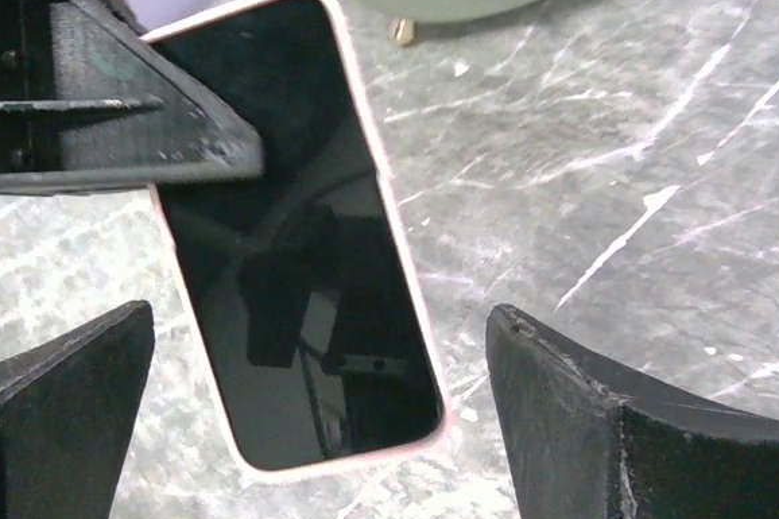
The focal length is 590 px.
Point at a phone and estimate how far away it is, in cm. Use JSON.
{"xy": [298, 286], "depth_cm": 18.4}
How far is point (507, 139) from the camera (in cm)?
39.3
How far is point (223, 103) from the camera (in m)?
0.178
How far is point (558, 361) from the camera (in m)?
0.101
